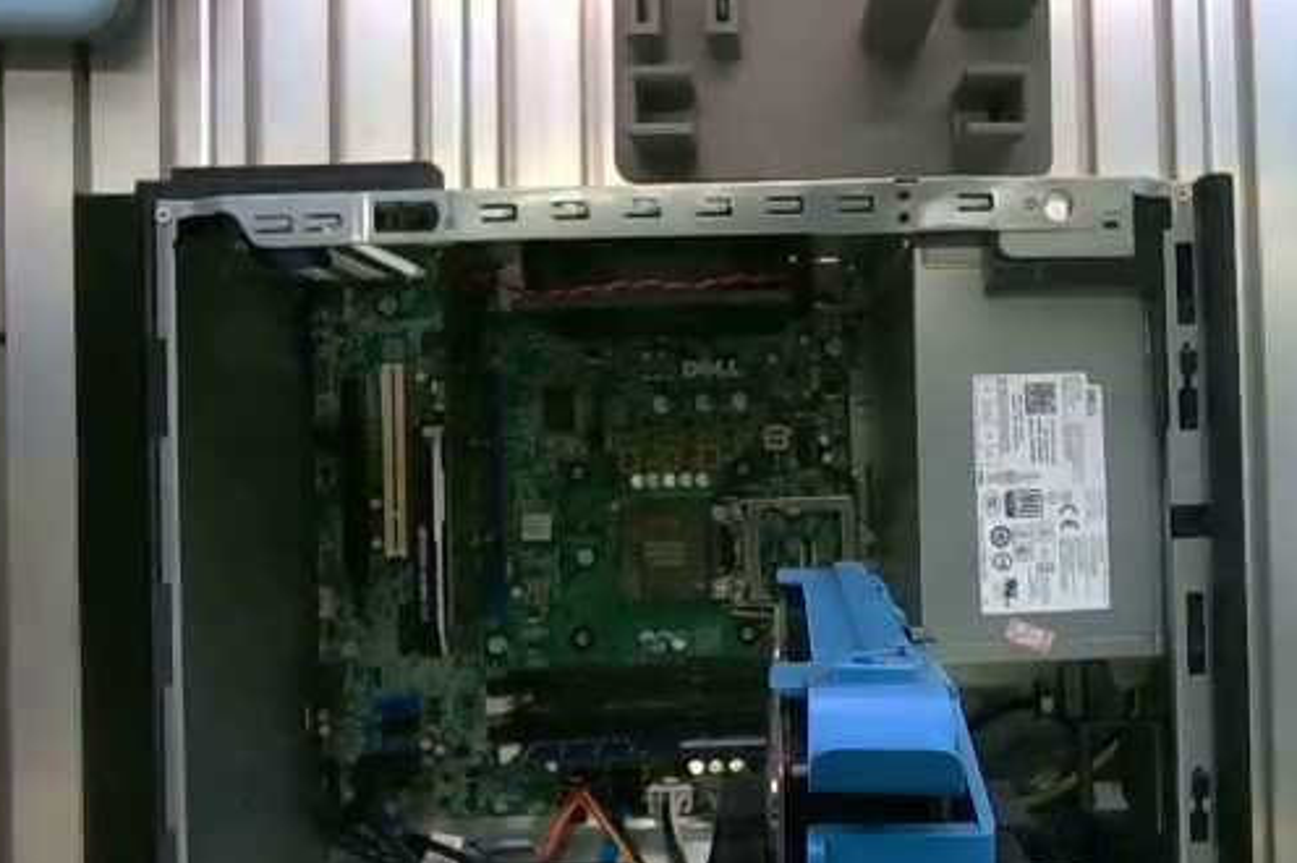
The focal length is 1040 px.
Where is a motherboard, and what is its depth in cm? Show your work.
Location: (566, 500)
Endpoints: (321, 539), (862, 535)
Span in the image = √((862 − 321)² + (539 − 535)²) = 541 px
True span ≈ 24.4 cm
Depth = focal length × true span / span in the image = 1040 × 24.4 / 541 = 46.9 cm
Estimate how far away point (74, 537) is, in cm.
47.9
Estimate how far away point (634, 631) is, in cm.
47.2
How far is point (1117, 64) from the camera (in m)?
0.502
